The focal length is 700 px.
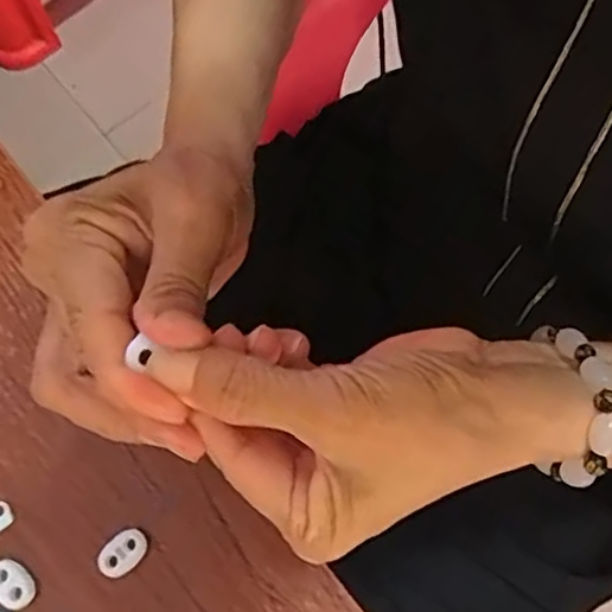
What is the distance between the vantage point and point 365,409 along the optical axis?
0.207m

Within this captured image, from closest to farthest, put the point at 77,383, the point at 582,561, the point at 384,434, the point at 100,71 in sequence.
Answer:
1. the point at 384,434
2. the point at 77,383
3. the point at 582,561
4. the point at 100,71

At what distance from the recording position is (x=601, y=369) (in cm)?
23.4

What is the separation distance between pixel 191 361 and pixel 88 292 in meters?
0.043

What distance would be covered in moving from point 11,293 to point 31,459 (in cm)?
8.4

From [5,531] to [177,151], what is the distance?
0.194 m

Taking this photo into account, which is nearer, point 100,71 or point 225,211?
point 225,211

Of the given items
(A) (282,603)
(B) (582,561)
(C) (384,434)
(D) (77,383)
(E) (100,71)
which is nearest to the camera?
(C) (384,434)

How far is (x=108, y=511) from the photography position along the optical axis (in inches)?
13.31

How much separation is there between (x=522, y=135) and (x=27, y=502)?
274mm

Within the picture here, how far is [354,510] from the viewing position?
223 millimetres

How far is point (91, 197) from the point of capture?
9.94 inches

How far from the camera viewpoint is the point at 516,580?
1.516 ft

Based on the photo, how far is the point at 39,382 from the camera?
0.259 meters

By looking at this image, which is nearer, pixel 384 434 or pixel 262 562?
pixel 384 434

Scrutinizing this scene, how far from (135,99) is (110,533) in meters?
0.787

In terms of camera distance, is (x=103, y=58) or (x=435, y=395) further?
(x=103, y=58)

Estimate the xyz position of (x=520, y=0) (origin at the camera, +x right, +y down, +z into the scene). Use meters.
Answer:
(0.116, -0.165, 0.368)

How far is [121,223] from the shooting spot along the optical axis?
0.823ft

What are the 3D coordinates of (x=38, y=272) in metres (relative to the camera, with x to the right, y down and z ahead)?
(-0.095, -0.012, 0.264)

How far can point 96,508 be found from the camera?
0.339 metres

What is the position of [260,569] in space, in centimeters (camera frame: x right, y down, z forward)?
(-2.0, 12.1, 32.9)

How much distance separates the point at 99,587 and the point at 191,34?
0.851 ft
